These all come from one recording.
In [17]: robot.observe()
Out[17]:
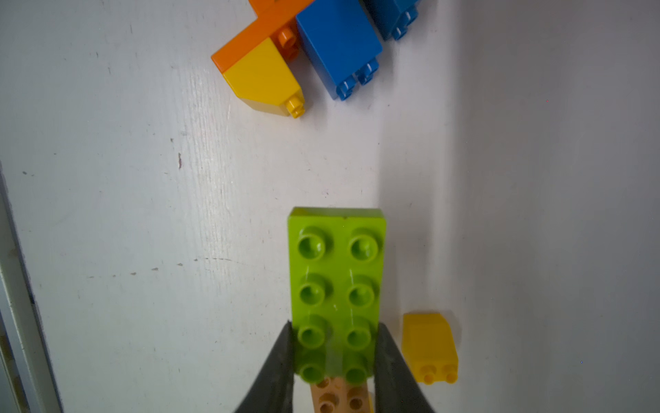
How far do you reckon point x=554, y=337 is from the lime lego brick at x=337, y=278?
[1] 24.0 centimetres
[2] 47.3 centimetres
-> 1
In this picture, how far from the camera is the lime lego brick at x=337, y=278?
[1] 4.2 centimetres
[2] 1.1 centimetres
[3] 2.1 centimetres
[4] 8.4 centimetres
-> 4
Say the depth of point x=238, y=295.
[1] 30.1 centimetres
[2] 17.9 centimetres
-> 2
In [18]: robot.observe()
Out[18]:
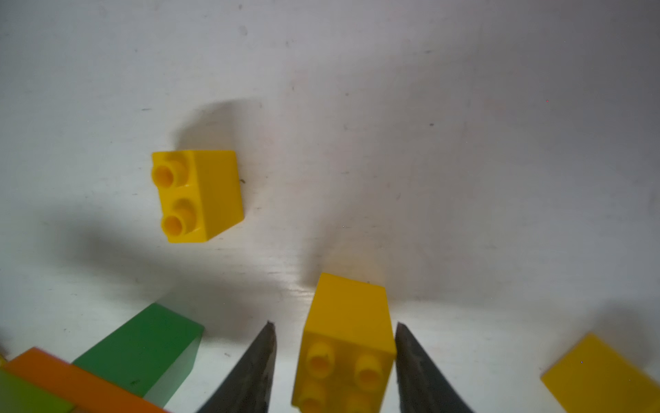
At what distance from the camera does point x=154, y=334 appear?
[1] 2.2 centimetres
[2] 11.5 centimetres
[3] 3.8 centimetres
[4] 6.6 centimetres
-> 2
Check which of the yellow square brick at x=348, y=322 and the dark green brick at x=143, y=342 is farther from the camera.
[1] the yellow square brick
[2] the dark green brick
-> 2
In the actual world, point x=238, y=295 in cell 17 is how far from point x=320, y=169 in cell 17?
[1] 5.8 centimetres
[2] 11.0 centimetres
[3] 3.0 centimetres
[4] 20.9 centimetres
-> 2
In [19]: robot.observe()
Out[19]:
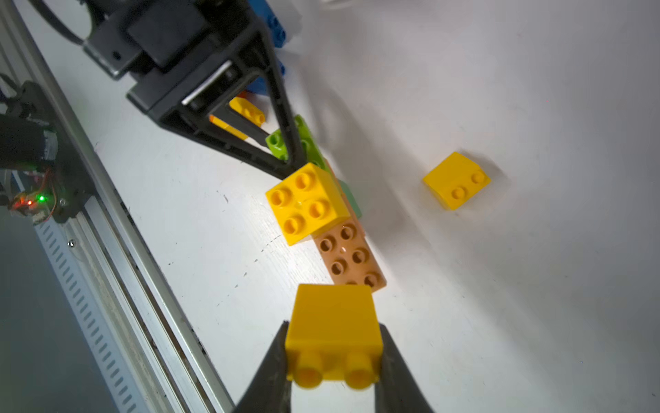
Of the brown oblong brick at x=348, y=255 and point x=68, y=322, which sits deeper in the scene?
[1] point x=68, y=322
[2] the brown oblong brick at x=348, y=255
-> 1
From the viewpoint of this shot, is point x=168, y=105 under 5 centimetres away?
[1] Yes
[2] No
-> 2
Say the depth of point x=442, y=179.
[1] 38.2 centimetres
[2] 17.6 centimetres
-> 2
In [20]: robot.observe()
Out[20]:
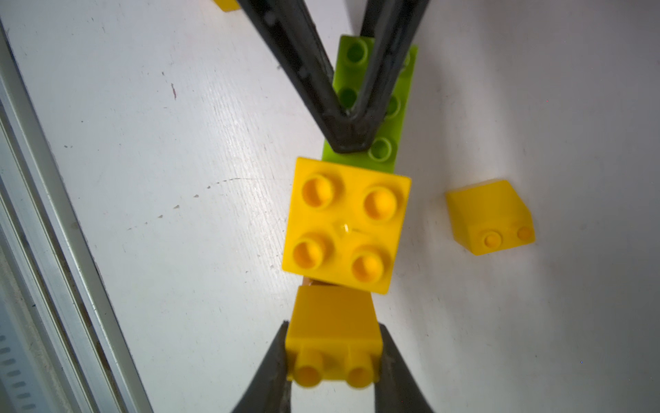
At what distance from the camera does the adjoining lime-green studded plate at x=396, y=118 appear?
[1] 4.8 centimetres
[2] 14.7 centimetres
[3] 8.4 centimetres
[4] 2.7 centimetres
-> 3
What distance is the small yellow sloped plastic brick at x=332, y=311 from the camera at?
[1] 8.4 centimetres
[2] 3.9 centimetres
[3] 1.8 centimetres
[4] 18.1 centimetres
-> 1
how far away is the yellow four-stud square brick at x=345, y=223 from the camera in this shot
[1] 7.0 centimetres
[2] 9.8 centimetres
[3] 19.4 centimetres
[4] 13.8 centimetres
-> 1
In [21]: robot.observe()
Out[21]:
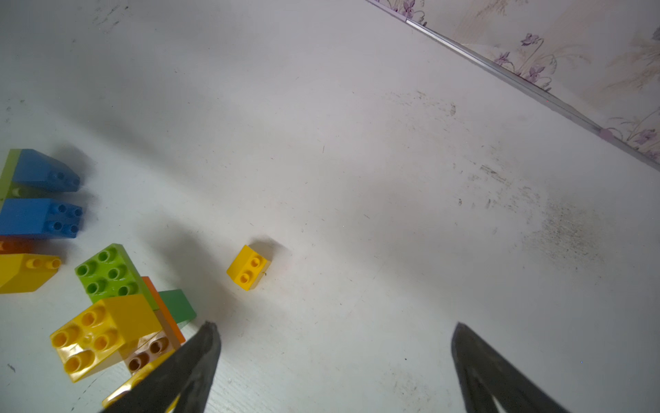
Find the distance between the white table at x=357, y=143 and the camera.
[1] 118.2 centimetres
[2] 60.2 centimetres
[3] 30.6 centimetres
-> 3
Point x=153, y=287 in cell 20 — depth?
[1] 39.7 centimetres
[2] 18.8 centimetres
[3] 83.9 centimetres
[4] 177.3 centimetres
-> 2
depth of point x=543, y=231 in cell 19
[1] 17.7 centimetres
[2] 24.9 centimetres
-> 1
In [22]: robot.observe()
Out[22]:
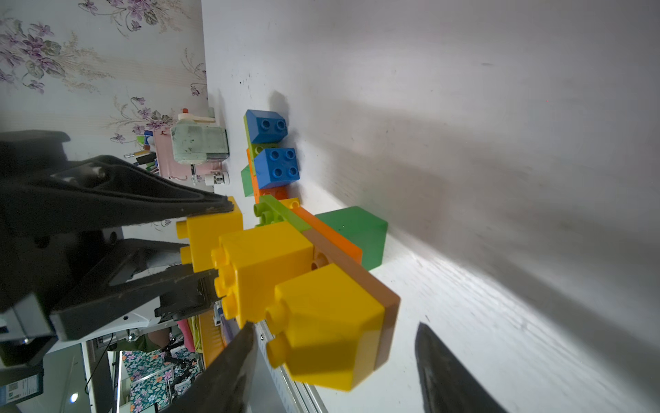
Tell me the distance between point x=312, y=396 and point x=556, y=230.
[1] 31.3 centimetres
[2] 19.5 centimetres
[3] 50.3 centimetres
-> 1
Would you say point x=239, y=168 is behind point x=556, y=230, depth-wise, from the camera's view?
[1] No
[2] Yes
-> 2
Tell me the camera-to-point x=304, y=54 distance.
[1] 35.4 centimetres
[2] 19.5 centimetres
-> 2
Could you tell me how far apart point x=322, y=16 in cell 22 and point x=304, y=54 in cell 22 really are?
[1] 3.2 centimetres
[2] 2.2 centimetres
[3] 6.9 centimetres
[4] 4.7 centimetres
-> 1
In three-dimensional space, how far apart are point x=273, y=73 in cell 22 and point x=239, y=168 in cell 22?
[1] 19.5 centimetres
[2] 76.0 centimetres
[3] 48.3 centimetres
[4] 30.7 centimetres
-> 1
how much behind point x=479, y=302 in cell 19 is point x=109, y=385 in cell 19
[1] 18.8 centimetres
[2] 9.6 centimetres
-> 2
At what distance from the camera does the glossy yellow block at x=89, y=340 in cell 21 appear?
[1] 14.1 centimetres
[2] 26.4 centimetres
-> 1
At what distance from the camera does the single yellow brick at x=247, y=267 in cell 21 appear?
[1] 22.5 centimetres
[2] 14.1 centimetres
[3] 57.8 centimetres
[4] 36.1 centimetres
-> 1
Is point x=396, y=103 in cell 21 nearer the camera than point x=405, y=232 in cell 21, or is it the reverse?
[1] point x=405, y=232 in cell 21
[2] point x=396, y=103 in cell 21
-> 1
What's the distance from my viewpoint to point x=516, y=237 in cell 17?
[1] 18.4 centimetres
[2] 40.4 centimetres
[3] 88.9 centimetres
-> 1
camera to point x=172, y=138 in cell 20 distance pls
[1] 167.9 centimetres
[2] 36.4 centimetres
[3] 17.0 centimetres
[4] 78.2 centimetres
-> 3
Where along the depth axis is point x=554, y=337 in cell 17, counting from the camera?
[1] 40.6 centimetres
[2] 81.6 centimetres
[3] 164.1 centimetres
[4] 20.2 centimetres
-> 4
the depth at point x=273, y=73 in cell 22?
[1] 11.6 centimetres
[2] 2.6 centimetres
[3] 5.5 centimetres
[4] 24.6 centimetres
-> 4
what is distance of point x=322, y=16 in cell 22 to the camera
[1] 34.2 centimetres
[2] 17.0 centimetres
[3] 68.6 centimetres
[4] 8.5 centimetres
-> 2
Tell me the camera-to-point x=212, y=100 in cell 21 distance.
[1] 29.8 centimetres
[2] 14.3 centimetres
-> 1
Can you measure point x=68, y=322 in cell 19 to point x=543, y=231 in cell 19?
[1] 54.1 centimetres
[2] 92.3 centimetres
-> 1
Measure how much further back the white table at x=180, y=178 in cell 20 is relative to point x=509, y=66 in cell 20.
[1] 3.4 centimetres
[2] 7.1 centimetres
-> 1
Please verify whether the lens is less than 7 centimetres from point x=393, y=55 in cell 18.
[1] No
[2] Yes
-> 1
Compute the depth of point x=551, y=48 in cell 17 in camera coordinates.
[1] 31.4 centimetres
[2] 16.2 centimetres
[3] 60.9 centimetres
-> 2
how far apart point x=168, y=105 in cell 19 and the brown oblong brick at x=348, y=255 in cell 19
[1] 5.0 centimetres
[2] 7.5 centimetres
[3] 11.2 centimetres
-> 3
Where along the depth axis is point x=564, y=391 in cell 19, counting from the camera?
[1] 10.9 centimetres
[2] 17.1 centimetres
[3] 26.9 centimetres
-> 2
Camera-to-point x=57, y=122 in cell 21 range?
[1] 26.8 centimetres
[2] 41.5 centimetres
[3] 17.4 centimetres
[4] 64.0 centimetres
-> 1
